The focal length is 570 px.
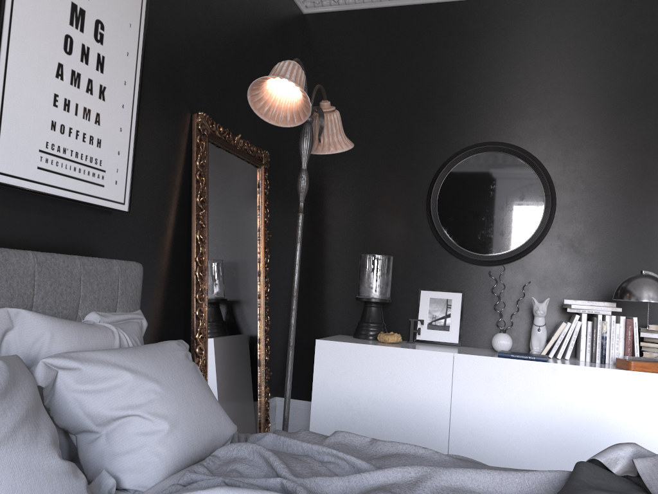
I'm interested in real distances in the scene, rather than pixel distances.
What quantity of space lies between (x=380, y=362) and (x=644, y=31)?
2961 millimetres

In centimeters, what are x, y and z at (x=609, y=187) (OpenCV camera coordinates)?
(197, -50, 399)

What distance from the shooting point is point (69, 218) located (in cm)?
240

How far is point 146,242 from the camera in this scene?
291cm

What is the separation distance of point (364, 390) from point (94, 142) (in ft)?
7.42

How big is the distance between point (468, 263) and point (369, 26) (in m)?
2.08

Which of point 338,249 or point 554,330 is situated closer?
point 554,330

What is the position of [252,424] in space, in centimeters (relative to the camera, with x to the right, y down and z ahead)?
(-51, 111, 380)

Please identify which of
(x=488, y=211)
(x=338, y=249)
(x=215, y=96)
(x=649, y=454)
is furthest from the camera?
(x=338, y=249)

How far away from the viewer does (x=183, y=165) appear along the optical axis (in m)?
3.19

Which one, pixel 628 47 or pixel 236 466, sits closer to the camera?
pixel 236 466

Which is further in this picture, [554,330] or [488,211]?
[488,211]

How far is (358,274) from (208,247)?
1.33 meters

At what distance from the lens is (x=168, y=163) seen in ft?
10.0

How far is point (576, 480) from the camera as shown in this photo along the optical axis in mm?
1642

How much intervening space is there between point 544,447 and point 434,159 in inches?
85.9

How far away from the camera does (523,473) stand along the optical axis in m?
1.75

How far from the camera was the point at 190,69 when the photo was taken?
321 cm

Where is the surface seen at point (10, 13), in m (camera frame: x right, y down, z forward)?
(-1.12, -0.87, 2.01)

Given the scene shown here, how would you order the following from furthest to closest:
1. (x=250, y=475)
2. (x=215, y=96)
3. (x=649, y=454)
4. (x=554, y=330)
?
1. (x=554, y=330)
2. (x=215, y=96)
3. (x=649, y=454)
4. (x=250, y=475)

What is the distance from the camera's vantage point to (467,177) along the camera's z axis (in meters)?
4.27

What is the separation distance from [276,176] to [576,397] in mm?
2606

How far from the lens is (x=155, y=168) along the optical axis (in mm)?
2946
